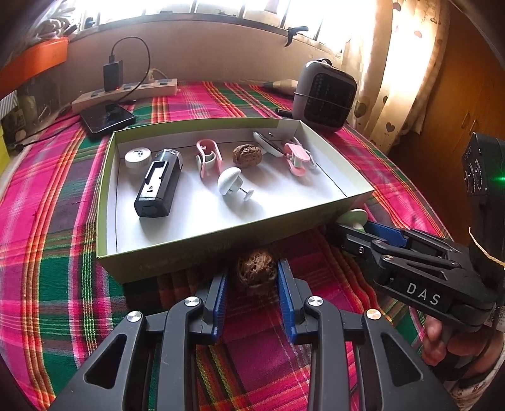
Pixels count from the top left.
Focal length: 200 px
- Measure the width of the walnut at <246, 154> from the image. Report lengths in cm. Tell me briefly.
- Roughly 2.9 centimetres.
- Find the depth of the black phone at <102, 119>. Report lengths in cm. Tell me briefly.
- The camera is 21.2 centimetres from the black phone at <102, 119>.
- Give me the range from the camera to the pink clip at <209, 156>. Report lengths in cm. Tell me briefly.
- I'd say 18.3 centimetres.
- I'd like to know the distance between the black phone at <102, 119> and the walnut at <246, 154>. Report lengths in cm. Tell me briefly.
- About 25.2 centimetres.
